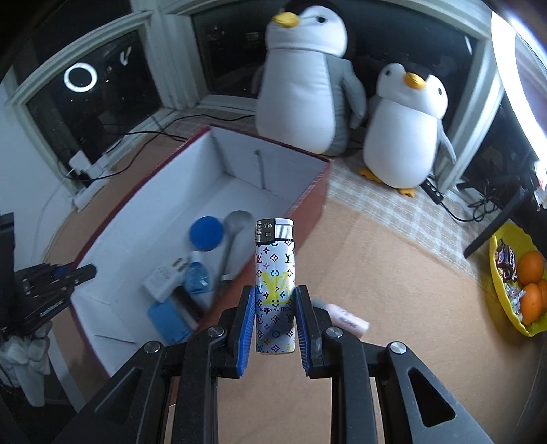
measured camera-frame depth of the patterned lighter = 0.121 m
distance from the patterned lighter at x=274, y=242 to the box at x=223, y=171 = 0.264 m
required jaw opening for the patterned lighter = 0.021 m
